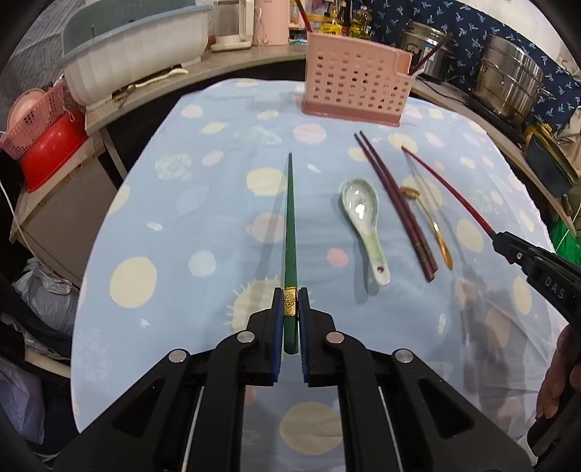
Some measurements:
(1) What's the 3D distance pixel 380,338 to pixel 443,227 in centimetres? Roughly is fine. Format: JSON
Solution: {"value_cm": 16}
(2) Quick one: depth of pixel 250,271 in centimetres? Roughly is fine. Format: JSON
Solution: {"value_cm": 19}
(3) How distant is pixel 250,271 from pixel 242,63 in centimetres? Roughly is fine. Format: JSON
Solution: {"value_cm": 50}
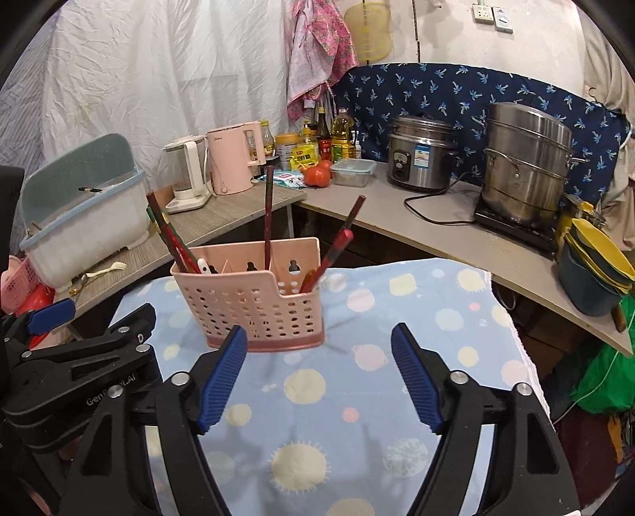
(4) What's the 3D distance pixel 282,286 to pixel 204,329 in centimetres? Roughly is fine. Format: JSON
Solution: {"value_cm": 14}
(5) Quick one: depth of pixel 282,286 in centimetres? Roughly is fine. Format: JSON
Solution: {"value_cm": 35}
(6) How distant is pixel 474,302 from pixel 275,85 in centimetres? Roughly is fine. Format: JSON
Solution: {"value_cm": 110}
